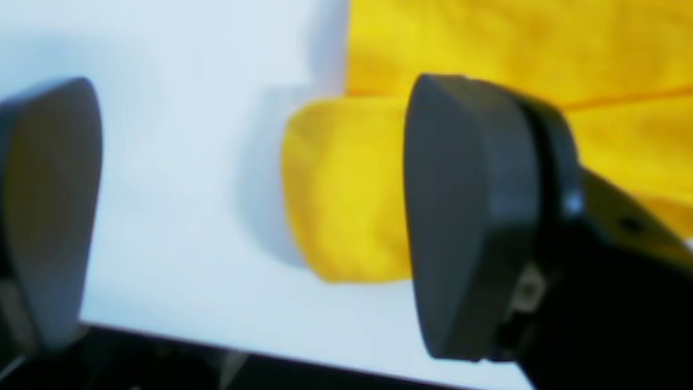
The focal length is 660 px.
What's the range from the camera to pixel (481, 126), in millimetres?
~85 mm

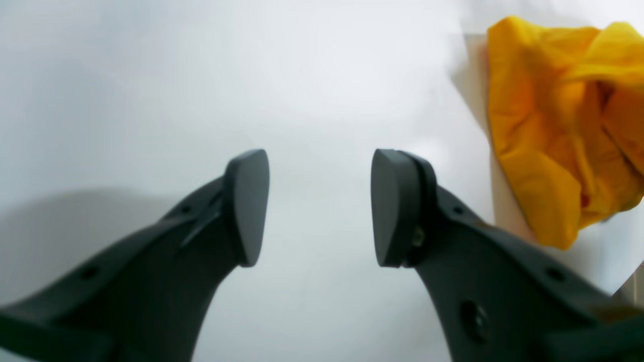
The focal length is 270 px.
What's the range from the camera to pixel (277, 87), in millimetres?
~170 mm

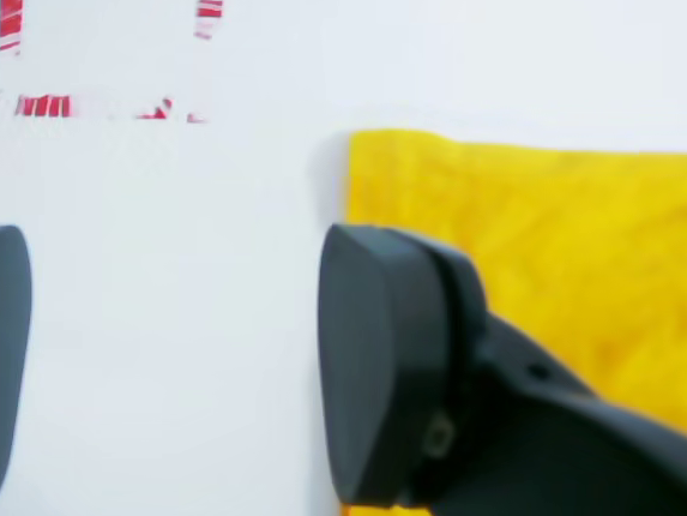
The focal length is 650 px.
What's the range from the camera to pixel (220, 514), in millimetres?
~207 mm

